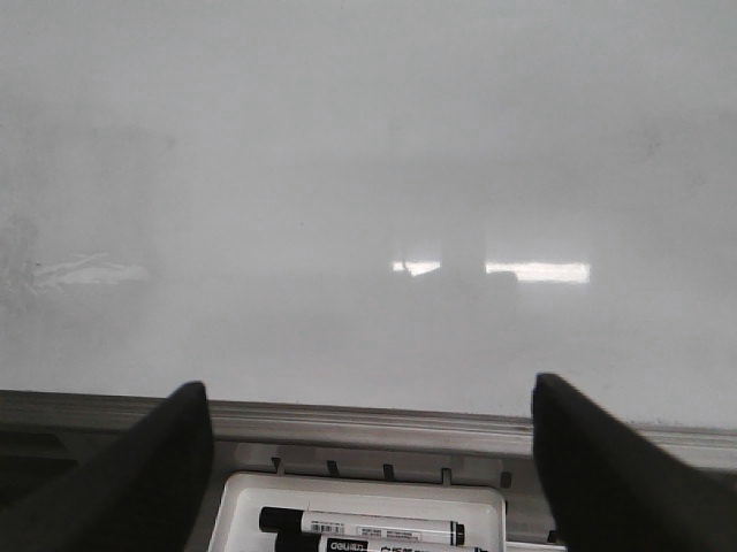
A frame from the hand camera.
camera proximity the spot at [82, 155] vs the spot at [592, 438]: the spot at [592, 438]
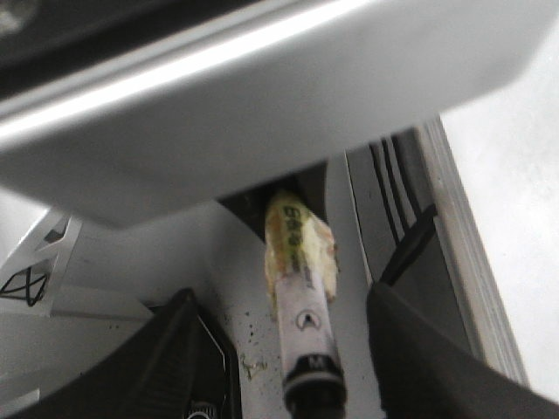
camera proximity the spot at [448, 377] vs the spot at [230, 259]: the spot at [448, 377]
